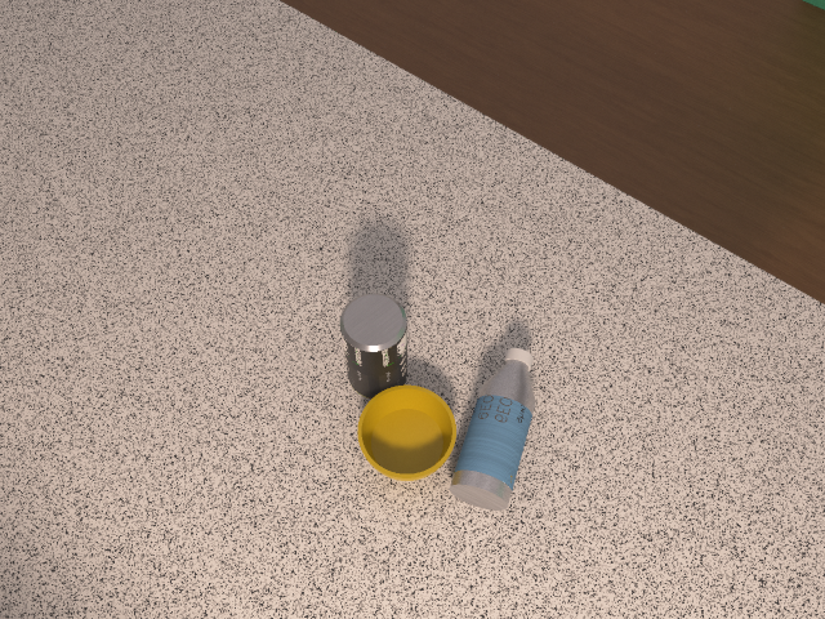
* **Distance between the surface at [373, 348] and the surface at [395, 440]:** 12.5 cm
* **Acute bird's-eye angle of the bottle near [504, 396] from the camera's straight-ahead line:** 18°
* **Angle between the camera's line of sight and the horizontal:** 59°
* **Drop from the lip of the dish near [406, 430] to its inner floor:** 3.3 cm
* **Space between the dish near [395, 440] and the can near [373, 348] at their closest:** 0.5 cm
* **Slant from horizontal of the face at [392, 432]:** 0°
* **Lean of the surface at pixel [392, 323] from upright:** 90°
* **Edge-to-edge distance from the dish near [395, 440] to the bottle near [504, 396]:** 0.8 cm
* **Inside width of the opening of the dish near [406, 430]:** 9.2 cm
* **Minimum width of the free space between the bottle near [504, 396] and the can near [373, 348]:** 8.2 cm
